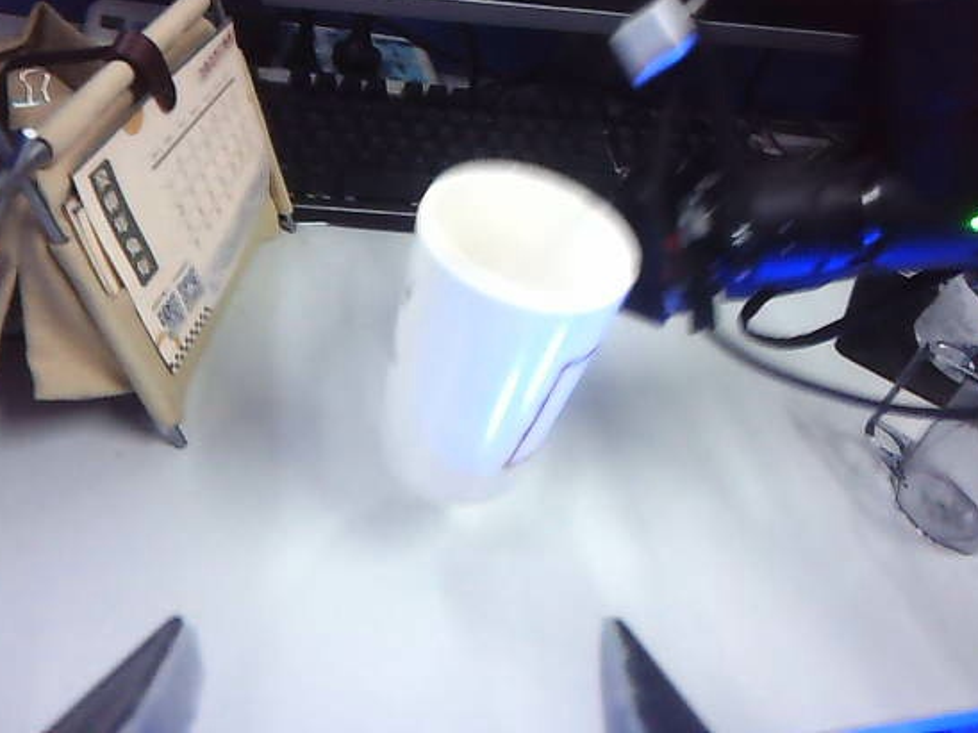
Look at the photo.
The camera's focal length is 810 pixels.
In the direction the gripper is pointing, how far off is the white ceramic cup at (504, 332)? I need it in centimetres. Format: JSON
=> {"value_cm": 16.6}
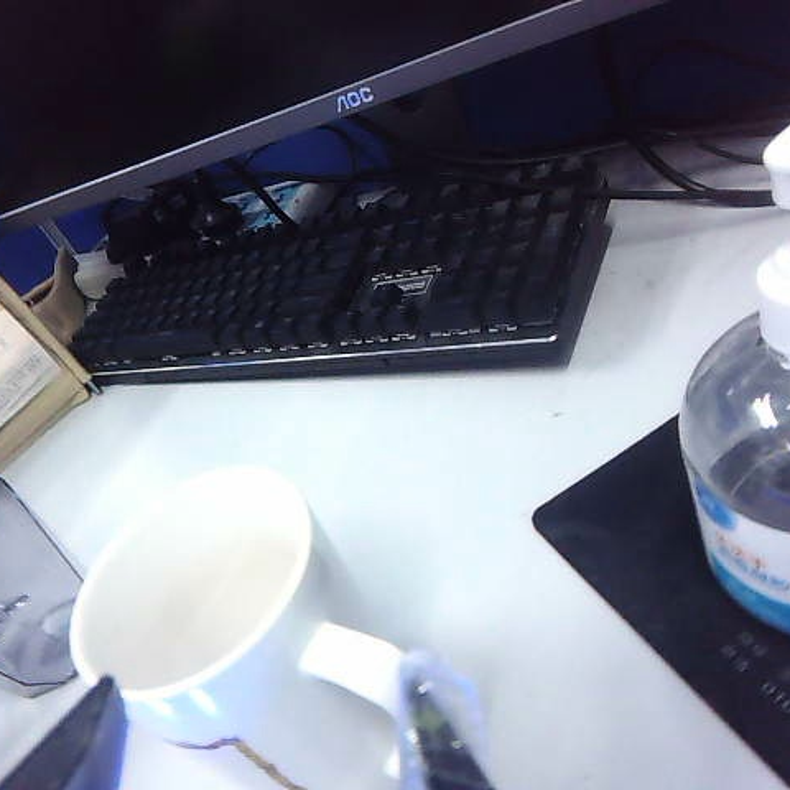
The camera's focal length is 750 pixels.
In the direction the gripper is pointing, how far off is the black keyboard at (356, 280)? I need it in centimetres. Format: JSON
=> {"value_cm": 39.0}
